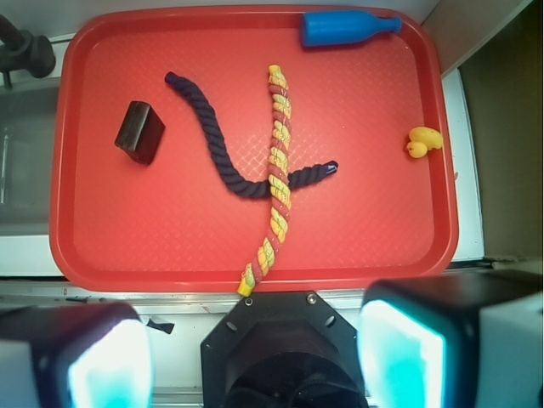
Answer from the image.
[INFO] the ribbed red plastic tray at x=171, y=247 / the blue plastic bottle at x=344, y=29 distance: 0.292 meters
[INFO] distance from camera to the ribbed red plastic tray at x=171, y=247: 0.279 meters
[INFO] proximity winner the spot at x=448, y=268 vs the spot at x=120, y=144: the spot at x=120, y=144
